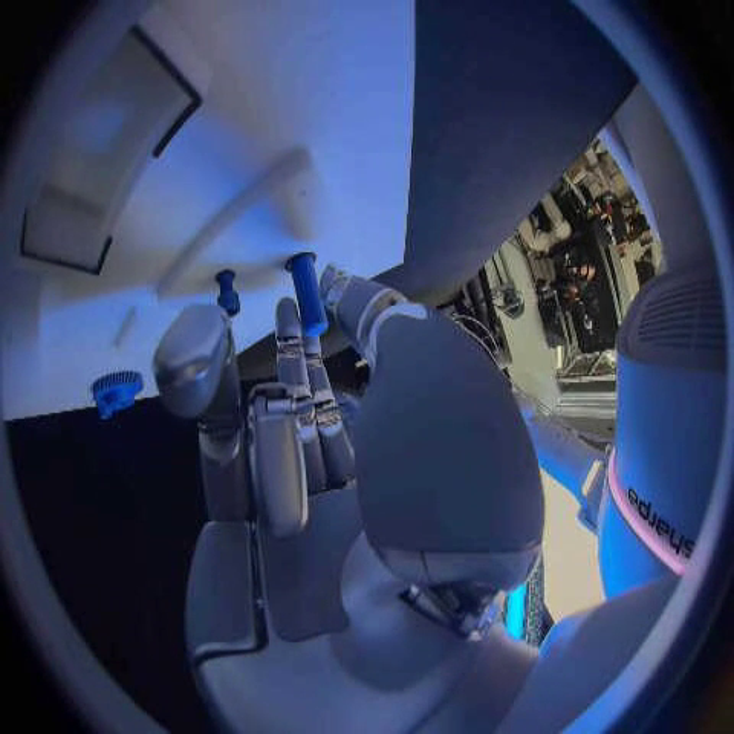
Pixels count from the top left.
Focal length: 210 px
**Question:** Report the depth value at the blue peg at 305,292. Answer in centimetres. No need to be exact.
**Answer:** 12 cm

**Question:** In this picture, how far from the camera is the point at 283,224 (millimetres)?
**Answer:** 94 mm

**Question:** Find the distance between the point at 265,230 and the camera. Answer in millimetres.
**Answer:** 91 mm

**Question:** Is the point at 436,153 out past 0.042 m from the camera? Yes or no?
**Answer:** yes

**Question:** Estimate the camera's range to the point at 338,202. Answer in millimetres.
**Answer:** 103 mm

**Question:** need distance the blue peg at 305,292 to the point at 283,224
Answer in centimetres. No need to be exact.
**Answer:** 4 cm

